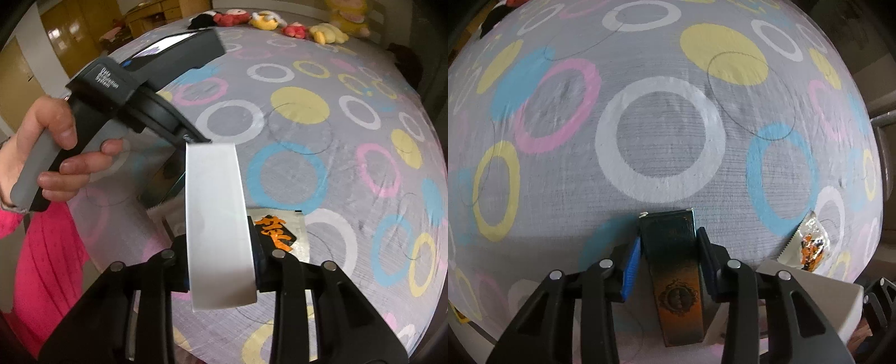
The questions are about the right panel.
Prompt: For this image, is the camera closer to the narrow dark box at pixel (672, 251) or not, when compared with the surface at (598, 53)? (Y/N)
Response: Y.

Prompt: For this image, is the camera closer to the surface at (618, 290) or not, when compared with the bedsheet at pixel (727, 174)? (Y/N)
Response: Y.

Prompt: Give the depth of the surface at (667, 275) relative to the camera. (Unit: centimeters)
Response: 9.8

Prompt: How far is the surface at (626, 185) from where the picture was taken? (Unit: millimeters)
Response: 123

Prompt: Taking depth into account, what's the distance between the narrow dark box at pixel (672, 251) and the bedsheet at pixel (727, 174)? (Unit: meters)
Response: 0.074

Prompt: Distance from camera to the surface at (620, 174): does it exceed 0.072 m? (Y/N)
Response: Y.

